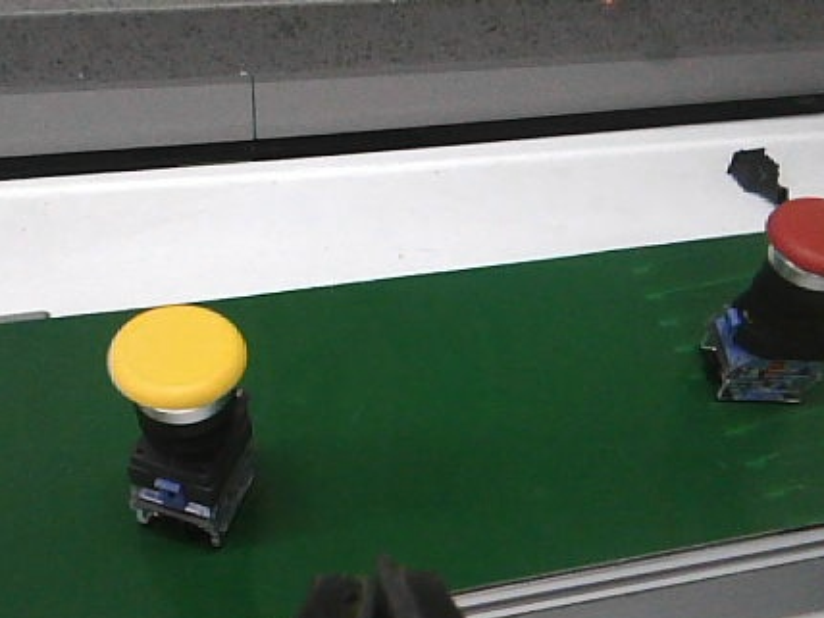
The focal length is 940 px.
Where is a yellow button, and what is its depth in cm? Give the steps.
Pixel: (178, 357)
Opposite edges: (108, 357), (247, 357)
Size in the image = 247 − 108 = 139 px
Actual size ≈ 3.7 cm
Distance = focal length × actual size / size in the image = 940 × 3.7 / 139 = 25.0 cm
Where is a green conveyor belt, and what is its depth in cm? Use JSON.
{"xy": [493, 424], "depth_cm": 34.7}
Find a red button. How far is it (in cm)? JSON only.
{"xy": [823, 235], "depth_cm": 30.5}
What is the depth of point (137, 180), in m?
0.535
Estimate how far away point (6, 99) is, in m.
0.494
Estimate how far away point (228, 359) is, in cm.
25.8
